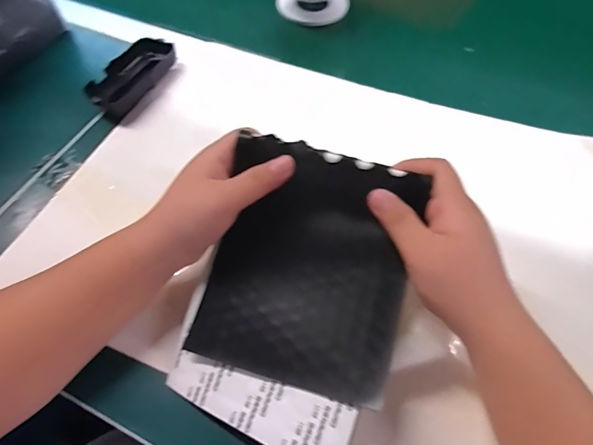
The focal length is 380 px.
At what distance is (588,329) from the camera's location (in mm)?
294

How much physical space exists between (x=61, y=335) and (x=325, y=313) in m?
0.175

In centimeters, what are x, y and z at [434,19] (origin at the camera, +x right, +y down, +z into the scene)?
(23.7, -34.8, 65.5)

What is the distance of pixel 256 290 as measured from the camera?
26.3 cm

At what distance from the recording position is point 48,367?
0.825 ft

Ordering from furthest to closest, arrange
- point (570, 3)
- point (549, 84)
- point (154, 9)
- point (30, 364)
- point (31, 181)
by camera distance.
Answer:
point (154, 9) → point (549, 84) → point (570, 3) → point (31, 181) → point (30, 364)

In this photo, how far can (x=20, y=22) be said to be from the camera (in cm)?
41.4

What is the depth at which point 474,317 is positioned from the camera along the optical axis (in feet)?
0.731

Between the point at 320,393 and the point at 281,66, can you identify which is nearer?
the point at 320,393

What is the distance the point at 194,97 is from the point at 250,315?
286 mm

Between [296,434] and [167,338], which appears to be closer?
[296,434]

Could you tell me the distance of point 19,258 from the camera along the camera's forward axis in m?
0.333

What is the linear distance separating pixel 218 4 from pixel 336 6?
781 mm

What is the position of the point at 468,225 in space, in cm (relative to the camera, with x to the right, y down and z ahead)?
(10.2, 0.2, 22.6)

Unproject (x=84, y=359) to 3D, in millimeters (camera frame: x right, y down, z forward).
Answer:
(-148, 95, 265)

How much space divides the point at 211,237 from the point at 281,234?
0.159 feet

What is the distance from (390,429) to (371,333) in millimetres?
68

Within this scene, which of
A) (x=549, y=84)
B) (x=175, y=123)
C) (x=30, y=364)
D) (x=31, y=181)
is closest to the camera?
(x=30, y=364)

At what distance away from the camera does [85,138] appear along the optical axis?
401mm

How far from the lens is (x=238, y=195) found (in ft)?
0.841

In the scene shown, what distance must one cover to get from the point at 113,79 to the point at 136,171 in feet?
0.375

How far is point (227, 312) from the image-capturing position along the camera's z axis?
0.261m

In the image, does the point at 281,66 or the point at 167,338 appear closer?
the point at 167,338
